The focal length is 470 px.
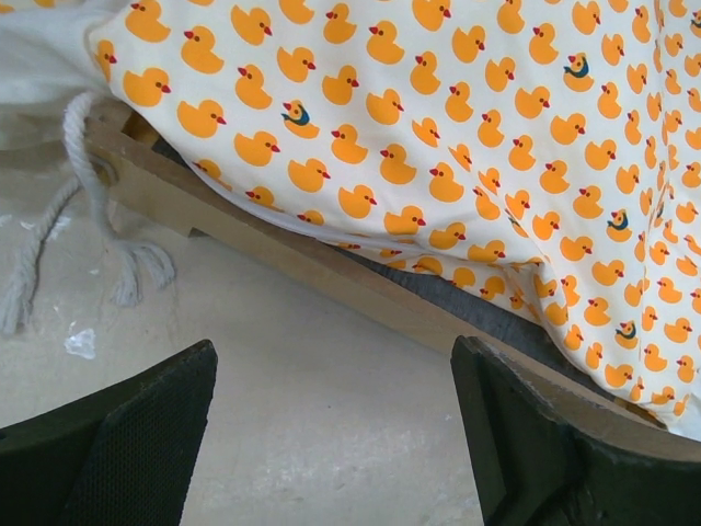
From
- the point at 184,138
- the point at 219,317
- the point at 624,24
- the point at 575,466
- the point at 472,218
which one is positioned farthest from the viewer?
the point at 219,317

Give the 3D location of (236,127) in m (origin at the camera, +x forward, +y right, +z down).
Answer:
(0.172, -0.041, -0.049)

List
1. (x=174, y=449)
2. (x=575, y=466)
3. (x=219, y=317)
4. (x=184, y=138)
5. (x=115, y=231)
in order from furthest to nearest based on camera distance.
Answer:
(x=219, y=317), (x=115, y=231), (x=184, y=138), (x=174, y=449), (x=575, y=466)

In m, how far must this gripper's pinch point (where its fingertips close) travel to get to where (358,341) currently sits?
0.191

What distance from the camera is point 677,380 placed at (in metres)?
0.274

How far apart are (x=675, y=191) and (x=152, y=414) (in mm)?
334

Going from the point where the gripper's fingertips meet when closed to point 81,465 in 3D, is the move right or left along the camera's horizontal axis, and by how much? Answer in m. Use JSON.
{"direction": "left", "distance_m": 0.039}

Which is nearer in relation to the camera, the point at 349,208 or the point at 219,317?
the point at 349,208

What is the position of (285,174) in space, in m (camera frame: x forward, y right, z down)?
(0.178, -0.024, -0.033)

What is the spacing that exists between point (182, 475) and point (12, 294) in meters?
0.210

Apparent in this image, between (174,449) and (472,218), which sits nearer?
(174,449)

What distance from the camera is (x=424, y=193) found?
19.1cm

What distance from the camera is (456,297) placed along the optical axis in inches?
10.49

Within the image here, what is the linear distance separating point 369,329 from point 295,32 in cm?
21.5

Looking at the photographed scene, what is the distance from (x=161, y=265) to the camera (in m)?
0.293

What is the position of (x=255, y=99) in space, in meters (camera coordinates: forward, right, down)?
(0.175, -0.035, -0.060)

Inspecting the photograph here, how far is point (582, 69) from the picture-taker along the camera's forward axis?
0.699 feet

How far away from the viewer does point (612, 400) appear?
281mm

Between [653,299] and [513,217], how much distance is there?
13.3cm

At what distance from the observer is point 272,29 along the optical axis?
6.83 inches

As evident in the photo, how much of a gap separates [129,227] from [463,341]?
0.227m

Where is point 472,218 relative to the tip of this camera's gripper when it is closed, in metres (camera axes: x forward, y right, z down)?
(0.048, 0.054, -0.044)

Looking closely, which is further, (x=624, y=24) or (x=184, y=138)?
(x=624, y=24)

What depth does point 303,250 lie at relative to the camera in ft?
0.702

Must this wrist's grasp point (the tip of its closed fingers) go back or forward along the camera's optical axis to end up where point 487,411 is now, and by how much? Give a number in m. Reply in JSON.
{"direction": "back", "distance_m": 0.035}

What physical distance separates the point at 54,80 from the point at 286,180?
10.5 cm

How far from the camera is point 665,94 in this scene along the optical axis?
0.292 m
